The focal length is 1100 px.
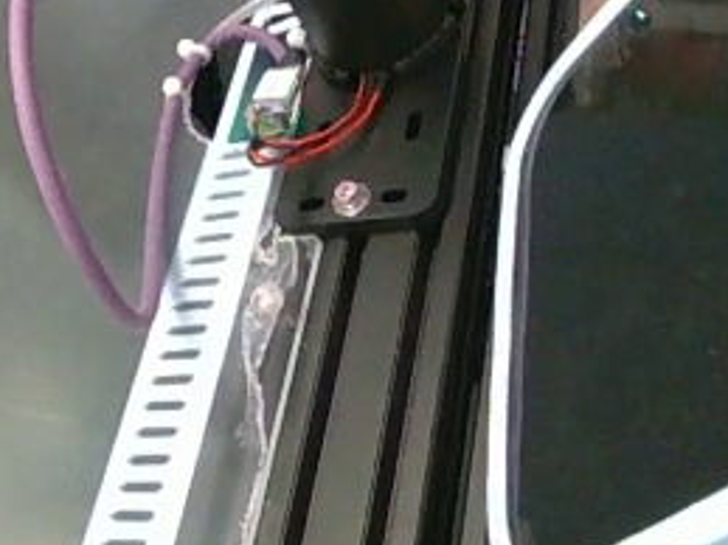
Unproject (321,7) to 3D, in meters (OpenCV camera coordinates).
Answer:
(-0.016, -0.104, 0.429)

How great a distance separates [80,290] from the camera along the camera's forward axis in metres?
0.471

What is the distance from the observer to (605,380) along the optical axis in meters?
0.105

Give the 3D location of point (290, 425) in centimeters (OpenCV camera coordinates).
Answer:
(-2.6, 5.4, 39.1)

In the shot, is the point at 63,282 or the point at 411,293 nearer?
the point at 411,293

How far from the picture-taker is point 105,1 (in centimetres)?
59.2

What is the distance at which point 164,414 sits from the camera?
1.360 feet

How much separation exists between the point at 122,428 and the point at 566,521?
339 millimetres

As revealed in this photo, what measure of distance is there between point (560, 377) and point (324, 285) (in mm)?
311

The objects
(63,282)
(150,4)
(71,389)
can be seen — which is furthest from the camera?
(150,4)

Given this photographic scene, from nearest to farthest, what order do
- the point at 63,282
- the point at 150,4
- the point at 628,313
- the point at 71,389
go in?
the point at 628,313 → the point at 71,389 → the point at 63,282 → the point at 150,4

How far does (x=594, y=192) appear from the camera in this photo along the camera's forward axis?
12.2 centimetres

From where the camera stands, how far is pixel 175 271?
455 mm

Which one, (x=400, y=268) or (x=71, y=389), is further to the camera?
(x=71, y=389)

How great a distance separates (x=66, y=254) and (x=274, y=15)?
0.150 meters

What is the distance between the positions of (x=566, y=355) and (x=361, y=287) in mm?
303

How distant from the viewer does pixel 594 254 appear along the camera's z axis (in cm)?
11.6

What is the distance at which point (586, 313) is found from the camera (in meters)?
0.113

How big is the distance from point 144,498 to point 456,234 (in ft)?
0.488

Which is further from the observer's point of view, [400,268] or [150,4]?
[150,4]

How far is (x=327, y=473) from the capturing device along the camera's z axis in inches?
14.76

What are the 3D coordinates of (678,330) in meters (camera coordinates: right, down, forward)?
(0.029, 0.005, 0.099)

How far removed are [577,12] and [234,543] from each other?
0.831 ft
